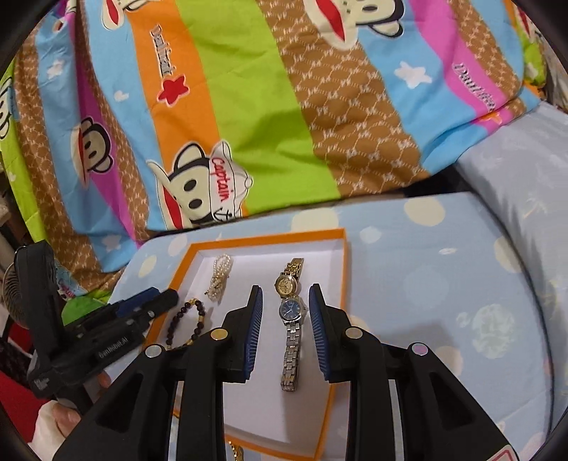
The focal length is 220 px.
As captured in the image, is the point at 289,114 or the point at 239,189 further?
the point at 239,189

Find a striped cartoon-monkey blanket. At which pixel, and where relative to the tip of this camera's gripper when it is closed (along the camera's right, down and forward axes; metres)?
(267,106), offset (-0.030, -0.247, 0.174)

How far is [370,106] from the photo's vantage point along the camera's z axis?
272 mm

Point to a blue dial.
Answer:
[290,310]

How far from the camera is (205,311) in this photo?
237 mm

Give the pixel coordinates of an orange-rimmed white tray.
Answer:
[340, 279]

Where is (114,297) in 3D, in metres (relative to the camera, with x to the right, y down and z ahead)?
(-0.347, 0.119, 0.335)

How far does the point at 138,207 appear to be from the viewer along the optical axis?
45.0cm

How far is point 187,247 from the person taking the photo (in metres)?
0.34

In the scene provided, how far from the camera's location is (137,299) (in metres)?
0.19

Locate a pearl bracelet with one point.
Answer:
(219, 277)

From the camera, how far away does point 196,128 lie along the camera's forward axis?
34.3 cm

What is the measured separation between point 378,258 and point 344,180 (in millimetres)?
157

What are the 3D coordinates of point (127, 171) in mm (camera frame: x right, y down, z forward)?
(-418, -178, 451)

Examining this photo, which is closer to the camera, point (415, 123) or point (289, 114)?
point (415, 123)

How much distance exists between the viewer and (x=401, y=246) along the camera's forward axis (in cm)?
20.3

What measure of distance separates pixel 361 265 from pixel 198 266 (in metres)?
0.21

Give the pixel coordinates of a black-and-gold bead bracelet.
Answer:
(186, 325)

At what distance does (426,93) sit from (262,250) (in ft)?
1.16

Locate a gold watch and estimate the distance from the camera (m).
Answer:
(288, 279), 0.214 m

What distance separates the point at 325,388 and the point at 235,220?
301 mm

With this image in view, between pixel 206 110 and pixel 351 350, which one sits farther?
pixel 206 110

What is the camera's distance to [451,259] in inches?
6.65
